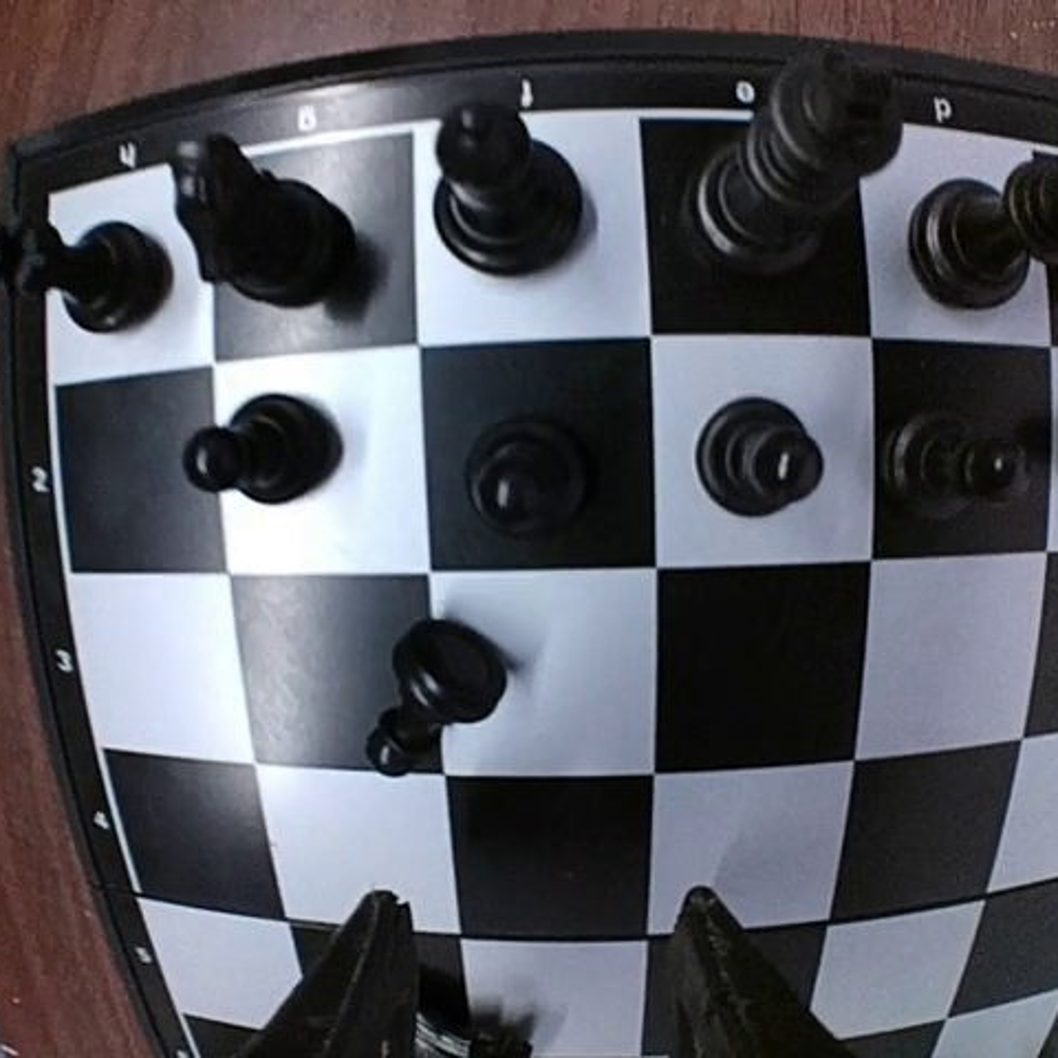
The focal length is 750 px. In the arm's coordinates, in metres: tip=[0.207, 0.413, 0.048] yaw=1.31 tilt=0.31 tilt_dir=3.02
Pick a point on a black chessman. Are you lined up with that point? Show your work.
Black chessman: at (267, 236)
Spot straight below the gripper: (544, 858)
Offset right in the picture ≈ -0.030 m
Offset up in the picture ≈ 0.090 m
Picture right, in the arm's axes = (cos(yaw), sin(yaw)) = (cos(1.31), sin(1.31)) = (0.258, 0.966)
Picture up, in the arm's axes = (-sin(yaw), cos(yaw)) = (-0.966, 0.258)
Move = offset right · picture right + offset up · picture up = -0.030 · (0.258, 0.966) + 0.090 · (-0.966, 0.258) = (-0.095, -0.006) m
New position = tip + move = (0.207, 0.413) + (-0.095, -0.006) = (0.112, 0.407) m
Distance to move = √((-0.095)² + (-0.006)²) = 0.095 m
Lined up (within 0.02 m)? 0.095 ≥ 0.02, so no
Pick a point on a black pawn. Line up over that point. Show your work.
Black pawn: at (450, 671)
Spot straight below the gripper: (544, 858)
Offset right in the picture ≈ -0.011 m
Offset up in the picture ≈ 0.034 m
Picture right, in the arm's axes = (cos(yaw), sin(yaw)) = (cos(1.31), sin(1.31)) = (0.258, 0.966)
Picture up, in the arm's axes = (-sin(yaw), cos(yaw)) = (-0.966, 0.258)
Move = offset right · picture right + offset up · picture up = -0.011 · (0.258, 0.966) + 0.034 · (-0.966, 0.258) = (-0.036, -0.002) m
New position = tip + move = (0.207, 0.413) + (-0.036, -0.002) = (0.171, 0.411) m
Distance to move = √((-0.036)² + (-0.002)²) = 0.036 m
Lined up before moving (within 0.02 m)? 0.036 ≥ 0.02, so no
